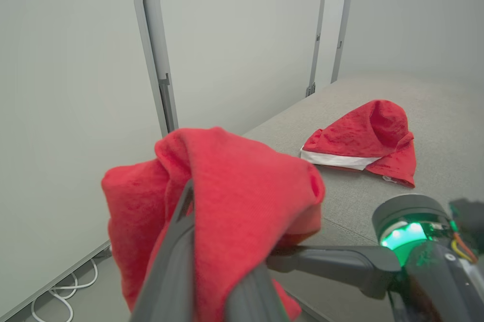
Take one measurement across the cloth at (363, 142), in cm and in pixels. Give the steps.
True size ≈ 12.4 cm
Endpoints: (357, 170), (374, 99)
Size in the image = √((374 − 357)² + (170 − 99)²) = 73 px
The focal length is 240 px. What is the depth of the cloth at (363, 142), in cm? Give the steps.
Depth = focal length × true size / size in the image = 240 × 12.4 / 73 = 40.8 cm
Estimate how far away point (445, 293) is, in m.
0.091
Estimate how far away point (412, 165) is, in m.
0.415
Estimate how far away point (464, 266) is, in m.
0.099
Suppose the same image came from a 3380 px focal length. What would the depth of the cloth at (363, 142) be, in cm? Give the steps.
Depth = focal length × true size / size in the image = 3380 × 12.4 / 73 = 574.1 cm
